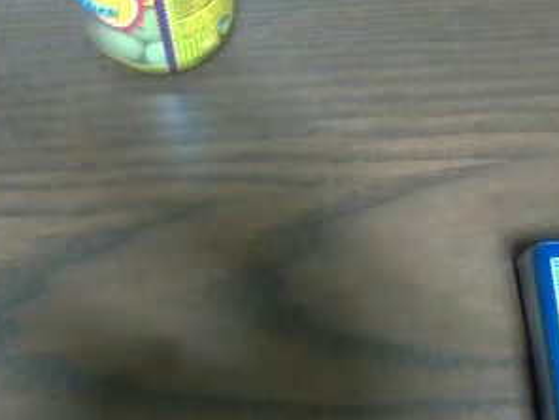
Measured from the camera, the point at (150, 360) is 19 cm away.
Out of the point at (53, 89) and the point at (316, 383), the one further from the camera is the point at (53, 89).
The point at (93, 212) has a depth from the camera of 21 cm.
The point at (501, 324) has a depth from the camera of 20 cm.
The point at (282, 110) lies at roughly 23 cm from the camera.
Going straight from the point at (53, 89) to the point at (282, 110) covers 8 cm.
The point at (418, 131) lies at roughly 23 cm from the camera.
